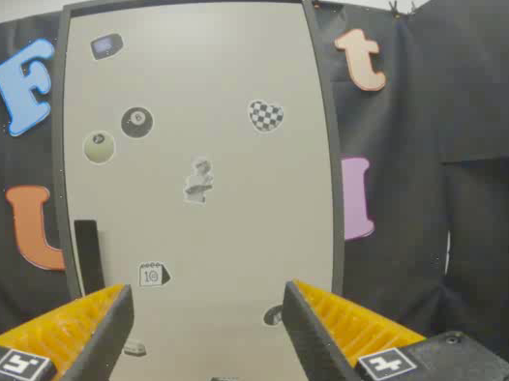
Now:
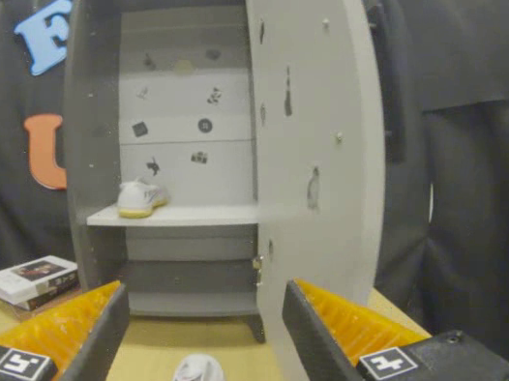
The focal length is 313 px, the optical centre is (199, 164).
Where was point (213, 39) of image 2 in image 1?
hidden
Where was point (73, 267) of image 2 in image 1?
hidden
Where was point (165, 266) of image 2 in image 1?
hidden
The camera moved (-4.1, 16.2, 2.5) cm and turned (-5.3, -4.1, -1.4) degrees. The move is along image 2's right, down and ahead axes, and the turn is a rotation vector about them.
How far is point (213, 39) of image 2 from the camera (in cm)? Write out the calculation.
Match in image 1: hidden, so can't triangulate
Estimated depth ≈ 79.8 cm
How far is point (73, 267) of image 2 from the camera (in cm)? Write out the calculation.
Match in image 1: hidden, so can't triangulate
Estimated depth ≈ 79.0 cm
